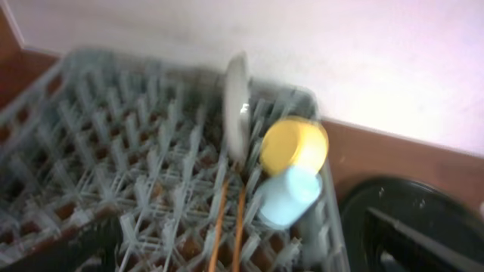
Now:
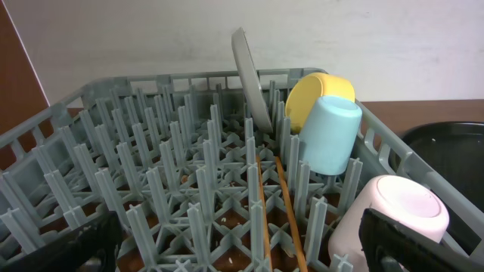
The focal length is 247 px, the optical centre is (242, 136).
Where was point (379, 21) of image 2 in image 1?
[384, 61]
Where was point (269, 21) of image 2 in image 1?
[276, 29]
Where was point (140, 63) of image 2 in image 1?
[130, 31]
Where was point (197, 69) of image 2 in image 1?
[190, 56]
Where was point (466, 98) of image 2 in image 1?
[431, 144]
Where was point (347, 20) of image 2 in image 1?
[354, 51]
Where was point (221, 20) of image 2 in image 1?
[226, 12]
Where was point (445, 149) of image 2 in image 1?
[385, 206]
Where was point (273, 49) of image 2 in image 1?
[273, 56]
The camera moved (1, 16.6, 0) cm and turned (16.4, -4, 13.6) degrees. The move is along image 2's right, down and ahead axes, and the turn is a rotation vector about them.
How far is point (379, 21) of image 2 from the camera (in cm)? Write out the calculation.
Same point in image 1: (384, 61)
Lens distortion: small
Without the rotation = (384, 61) rotated by (-16.4, 4, -13.6) degrees = (385, 100)
Disparity in y = 100 - 21 = 79 px
Pixels from centre = 100 - 136 = -36 px
Depth = (focal length * move down - pixels from centre * move ahead) / disparity = (247 * 16.6 - (-36) * 0) / 79 = (4100.2 - 0) / 79 = 4100.2 / 79 = 51.9 cm
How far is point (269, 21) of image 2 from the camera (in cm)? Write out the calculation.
Same point in image 1: (276, 29)
Lens distortion: small
Without the rotation = (276, 29) rotated by (-16.4, 4, -13.6) degrees = (274, 98)
Disparity in y = 98 - 21 = 77 px
Pixels from centre = 98 - 136 = -38 px
Depth = (focal length * move down - pixels from centre * move ahead) / disparity = (247 * 16.6 - (-38) * 0) / 77 = (4100.2 - 0) / 77 = 4100.2 / 77 = 53.2 cm
